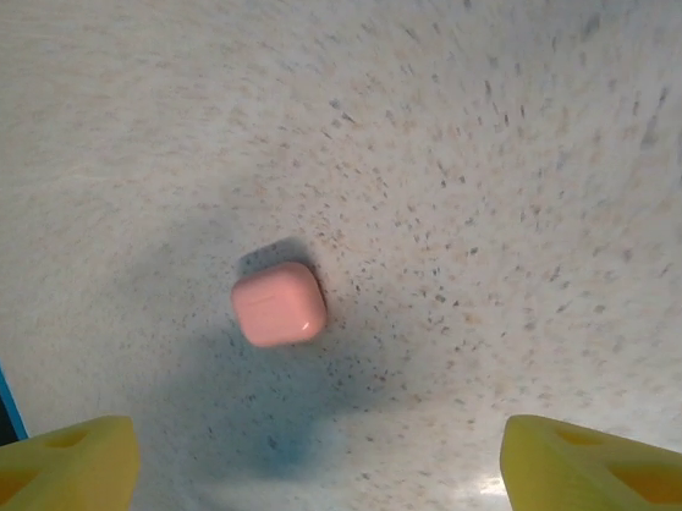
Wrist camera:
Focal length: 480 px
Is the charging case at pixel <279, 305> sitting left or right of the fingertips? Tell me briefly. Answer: Looks like left.
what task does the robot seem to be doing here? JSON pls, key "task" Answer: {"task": "probably moving in to pick up the small pink object"}
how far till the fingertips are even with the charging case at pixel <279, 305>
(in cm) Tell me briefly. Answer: Approx. 15.1 centimetres.
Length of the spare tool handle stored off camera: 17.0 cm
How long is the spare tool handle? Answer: The spare tool handle is 17.0 cm long.
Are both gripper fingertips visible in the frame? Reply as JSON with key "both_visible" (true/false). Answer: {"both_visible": true}
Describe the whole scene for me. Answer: A small pink rounded object, possibly an earbud case, sits on a pale speckled surface. Two yellow gripper fingers poke in at the bottom left and bottom right corners, with a soft shadow across the surface and a bit of a blue-edged dark item at the left edge.
